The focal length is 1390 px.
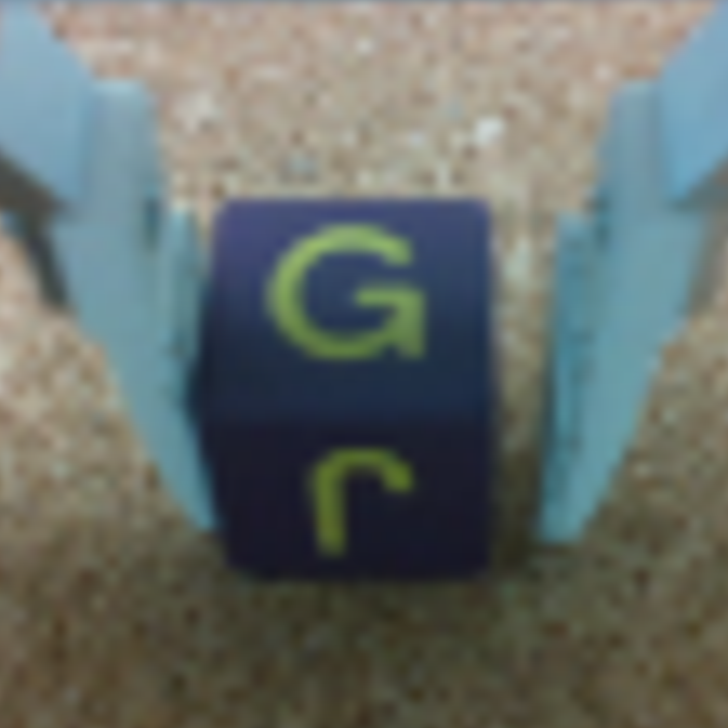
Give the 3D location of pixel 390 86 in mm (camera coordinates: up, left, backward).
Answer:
(49, -5, -248)

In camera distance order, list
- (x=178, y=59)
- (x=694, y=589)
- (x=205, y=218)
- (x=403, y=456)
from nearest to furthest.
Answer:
(x=403, y=456) → (x=694, y=589) → (x=205, y=218) → (x=178, y=59)

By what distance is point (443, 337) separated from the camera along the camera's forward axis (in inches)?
6.24

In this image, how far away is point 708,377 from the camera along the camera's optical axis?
0.664ft

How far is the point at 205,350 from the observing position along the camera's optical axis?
174 millimetres

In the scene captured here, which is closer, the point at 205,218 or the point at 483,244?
the point at 483,244

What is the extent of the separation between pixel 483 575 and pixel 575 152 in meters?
0.085

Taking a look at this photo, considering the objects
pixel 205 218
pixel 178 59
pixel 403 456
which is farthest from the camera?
pixel 178 59

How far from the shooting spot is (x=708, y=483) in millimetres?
190

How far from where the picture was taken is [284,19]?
26.2 cm

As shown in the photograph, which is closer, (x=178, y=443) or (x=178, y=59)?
(x=178, y=443)

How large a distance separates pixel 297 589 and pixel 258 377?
0.031 metres

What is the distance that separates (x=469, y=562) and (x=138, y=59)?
125mm

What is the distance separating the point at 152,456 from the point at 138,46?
9.4 centimetres

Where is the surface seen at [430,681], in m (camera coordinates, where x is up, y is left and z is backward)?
(-0.040, -0.008, -0.173)

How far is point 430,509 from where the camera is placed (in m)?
0.167

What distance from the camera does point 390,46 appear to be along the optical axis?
0.838 ft

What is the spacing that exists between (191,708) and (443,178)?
0.101 m

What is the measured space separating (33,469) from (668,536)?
89 mm

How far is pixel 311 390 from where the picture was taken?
16.5 cm

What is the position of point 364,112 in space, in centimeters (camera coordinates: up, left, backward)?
(4.4, 0.0, -24.4)

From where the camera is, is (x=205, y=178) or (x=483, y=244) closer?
(x=483, y=244)

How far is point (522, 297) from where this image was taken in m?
0.214
